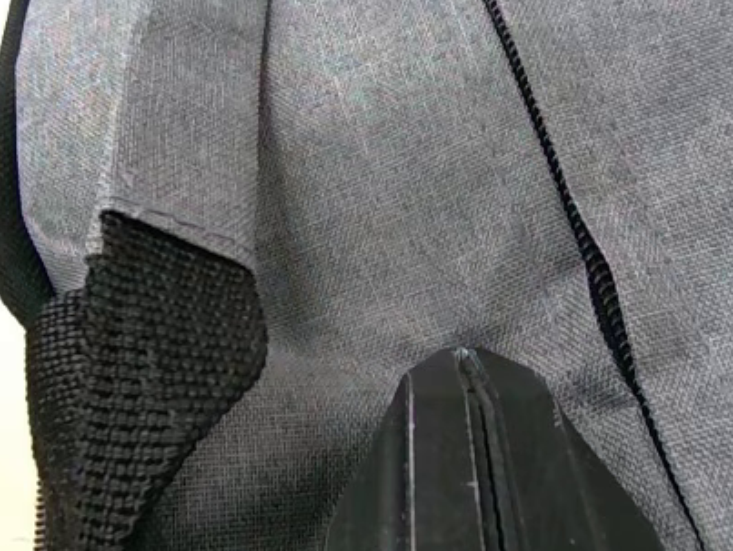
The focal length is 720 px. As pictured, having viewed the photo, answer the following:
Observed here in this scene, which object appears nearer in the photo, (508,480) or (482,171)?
(508,480)

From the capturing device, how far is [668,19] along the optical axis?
0.094 m

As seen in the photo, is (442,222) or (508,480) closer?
(508,480)

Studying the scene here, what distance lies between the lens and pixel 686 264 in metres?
0.087

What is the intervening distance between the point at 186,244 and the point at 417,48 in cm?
4.5

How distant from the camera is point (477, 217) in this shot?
10.0 centimetres

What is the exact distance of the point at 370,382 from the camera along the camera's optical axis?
9.8 centimetres

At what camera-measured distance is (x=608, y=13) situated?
97mm

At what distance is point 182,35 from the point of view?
0.108m

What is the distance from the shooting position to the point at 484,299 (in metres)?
0.098

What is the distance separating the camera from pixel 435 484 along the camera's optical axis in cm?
6.5

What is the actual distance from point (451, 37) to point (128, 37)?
48mm

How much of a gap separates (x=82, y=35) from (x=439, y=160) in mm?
66

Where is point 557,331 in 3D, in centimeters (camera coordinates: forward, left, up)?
(9.3, -2.5, -0.7)

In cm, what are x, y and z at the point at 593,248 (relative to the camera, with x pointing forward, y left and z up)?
(9.3, -3.0, 0.4)

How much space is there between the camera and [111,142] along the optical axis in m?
0.093

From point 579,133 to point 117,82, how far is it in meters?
0.065

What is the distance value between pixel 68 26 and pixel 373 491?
0.101 metres

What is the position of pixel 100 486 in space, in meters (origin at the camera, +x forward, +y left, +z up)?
(0.076, 0.028, -0.022)

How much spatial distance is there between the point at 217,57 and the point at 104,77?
0.019 m

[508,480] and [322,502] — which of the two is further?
[322,502]
